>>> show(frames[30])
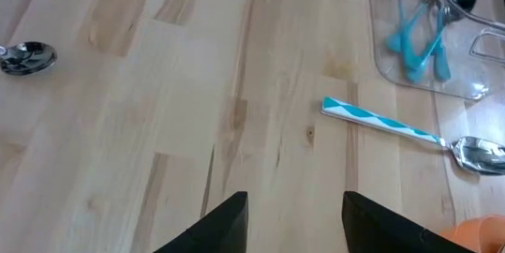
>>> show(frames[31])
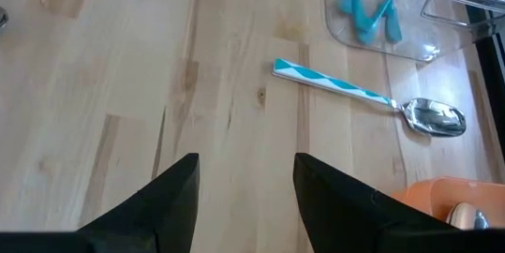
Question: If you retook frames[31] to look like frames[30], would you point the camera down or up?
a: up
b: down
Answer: a

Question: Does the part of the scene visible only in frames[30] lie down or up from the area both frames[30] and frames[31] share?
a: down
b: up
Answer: b

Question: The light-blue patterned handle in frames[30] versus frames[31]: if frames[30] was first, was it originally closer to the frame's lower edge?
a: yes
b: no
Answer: a

